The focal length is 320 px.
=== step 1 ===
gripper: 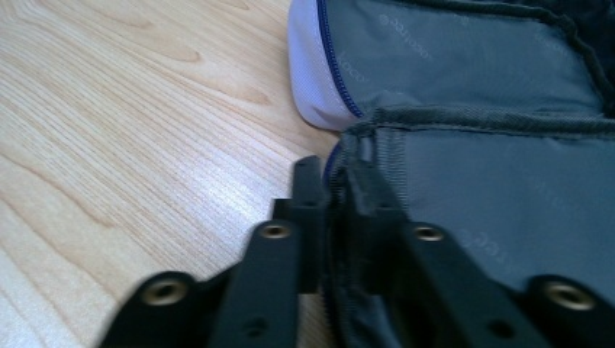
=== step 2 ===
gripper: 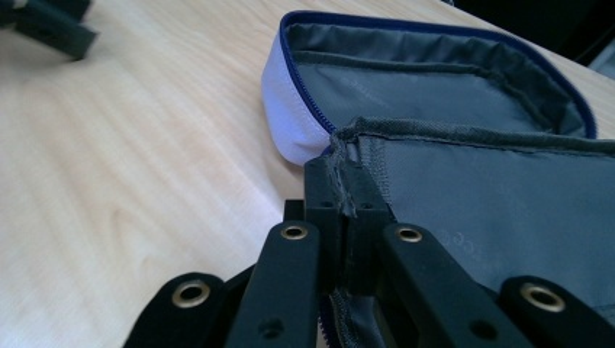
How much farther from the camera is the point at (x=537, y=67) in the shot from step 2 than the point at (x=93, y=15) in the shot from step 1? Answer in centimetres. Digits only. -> 5.3
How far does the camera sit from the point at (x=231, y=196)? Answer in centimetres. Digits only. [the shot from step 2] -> 16.6
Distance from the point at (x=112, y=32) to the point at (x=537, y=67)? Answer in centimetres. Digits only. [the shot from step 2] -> 33.6
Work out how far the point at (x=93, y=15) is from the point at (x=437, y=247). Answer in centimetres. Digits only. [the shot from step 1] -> 22.5
